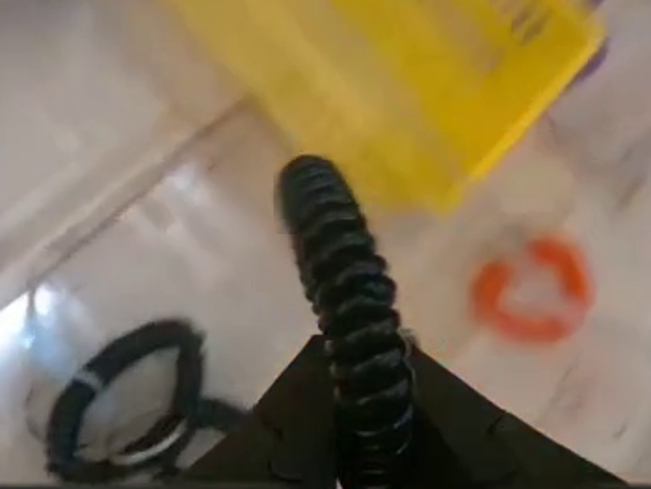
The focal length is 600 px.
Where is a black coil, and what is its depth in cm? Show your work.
Position in the image: (343, 266)
Edges: (322, 333), (398, 316)
Apparent size = sqrt((398 - 322)^2 + (333 - 316)^2) = 78 px
Real size ≈ 1.0 cm
Distance from the camera = focal length * real size / apparent size = 600 * 1.0 / 78 = 7.7 cm
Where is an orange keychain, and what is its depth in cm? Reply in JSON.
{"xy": [536, 328], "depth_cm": 25.6}
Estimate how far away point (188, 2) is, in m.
0.212
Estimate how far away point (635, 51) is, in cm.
32.1
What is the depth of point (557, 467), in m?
0.062
